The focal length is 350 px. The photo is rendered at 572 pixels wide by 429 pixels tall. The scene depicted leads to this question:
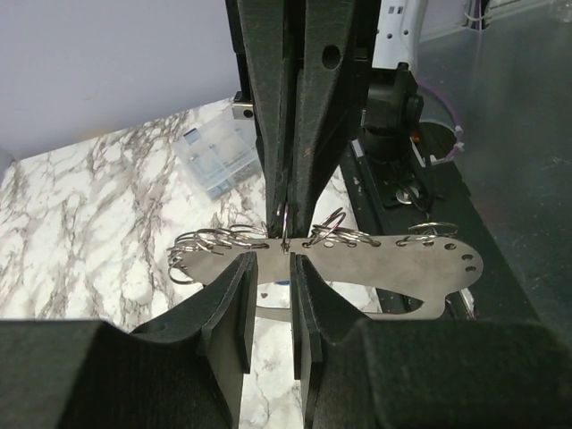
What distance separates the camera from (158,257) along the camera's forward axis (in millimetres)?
533

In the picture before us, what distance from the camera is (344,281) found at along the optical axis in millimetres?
171

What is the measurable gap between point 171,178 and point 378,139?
1.204 feet

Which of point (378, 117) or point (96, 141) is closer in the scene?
point (378, 117)

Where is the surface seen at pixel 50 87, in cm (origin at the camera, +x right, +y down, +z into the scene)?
(-47.9, -26.4, 69.5)

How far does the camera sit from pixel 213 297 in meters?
0.095

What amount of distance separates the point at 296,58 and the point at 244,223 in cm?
39.5

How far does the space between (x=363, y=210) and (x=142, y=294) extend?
1.111ft

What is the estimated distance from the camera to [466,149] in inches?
19.99

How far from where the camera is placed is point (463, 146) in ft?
1.683

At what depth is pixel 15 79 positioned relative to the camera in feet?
2.211

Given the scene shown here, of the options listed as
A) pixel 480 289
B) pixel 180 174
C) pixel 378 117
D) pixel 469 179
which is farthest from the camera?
pixel 180 174

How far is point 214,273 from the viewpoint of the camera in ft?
0.587

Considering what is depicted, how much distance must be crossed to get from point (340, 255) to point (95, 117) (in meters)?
0.787

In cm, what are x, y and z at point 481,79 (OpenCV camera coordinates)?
(32.2, -23.4, 58.1)

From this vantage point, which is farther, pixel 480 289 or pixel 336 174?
pixel 336 174

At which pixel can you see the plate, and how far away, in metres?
(384, 259), 0.158 metres

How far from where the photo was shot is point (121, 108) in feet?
2.461

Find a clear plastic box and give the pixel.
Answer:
[214, 161]
